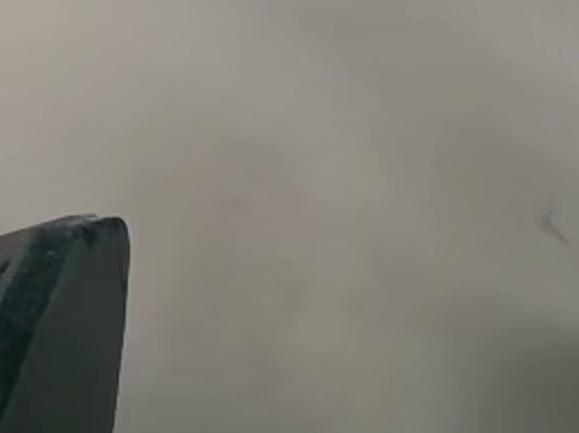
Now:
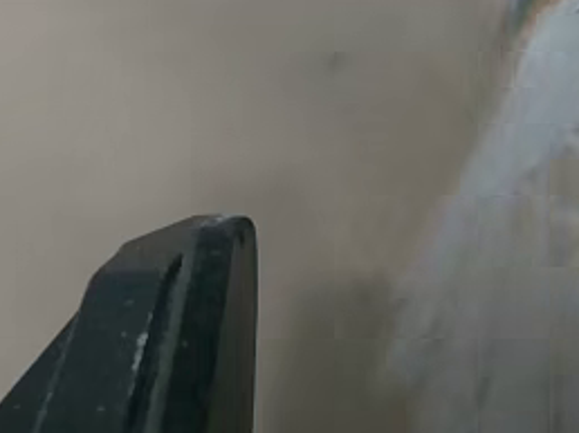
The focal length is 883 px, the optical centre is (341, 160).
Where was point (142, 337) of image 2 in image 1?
on the gripper
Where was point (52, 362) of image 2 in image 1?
on the gripper
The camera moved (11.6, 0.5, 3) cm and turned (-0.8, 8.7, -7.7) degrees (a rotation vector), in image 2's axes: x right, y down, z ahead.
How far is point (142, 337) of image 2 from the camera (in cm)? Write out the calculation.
Same point in image 1: it moves with the camera, so can't triangulate
Estimated depth ≈ 6.8 cm
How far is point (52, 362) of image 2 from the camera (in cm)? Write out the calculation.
Same point in image 1: it moves with the camera, so can't triangulate
Estimated depth ≈ 6.9 cm
